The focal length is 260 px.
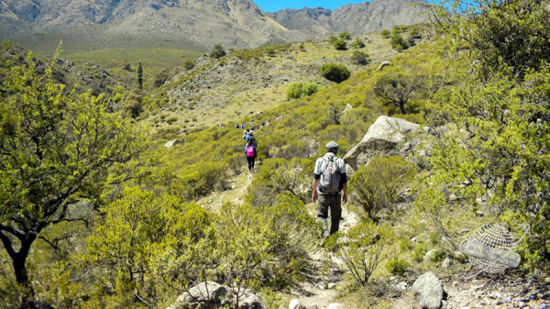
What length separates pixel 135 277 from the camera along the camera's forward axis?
4352 millimetres

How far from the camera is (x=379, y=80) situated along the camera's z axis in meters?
13.2

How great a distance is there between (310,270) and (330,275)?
40cm

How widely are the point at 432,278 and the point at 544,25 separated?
3.67m

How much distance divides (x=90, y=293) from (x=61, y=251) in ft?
7.88

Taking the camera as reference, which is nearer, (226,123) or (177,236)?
(177,236)

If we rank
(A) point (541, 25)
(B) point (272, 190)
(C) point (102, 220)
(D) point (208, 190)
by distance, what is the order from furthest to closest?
(D) point (208, 190), (B) point (272, 190), (C) point (102, 220), (A) point (541, 25)

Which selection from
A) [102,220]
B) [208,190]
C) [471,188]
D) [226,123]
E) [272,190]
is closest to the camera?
[471,188]

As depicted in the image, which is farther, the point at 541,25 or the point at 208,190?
the point at 208,190

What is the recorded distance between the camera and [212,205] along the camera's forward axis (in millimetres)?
9547

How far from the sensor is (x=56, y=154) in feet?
16.2

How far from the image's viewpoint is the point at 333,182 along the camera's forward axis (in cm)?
503

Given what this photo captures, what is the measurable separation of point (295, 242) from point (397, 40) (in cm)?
5032

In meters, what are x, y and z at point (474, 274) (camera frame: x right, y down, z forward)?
(2.34, 1.41, 3.10)

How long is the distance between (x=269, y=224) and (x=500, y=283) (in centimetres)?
292

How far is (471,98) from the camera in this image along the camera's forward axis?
11.9 feet

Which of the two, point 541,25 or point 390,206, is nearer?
point 541,25

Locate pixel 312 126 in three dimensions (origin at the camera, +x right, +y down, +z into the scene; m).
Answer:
(1.93, -1.48, 13.73)

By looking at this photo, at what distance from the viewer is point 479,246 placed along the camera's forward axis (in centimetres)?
311

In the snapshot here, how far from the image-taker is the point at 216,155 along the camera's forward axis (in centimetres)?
1466

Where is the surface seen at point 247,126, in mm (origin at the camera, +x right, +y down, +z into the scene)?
(-2258, -2373, 22078)

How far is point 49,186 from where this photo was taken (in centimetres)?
465

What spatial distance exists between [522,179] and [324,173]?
2849 mm
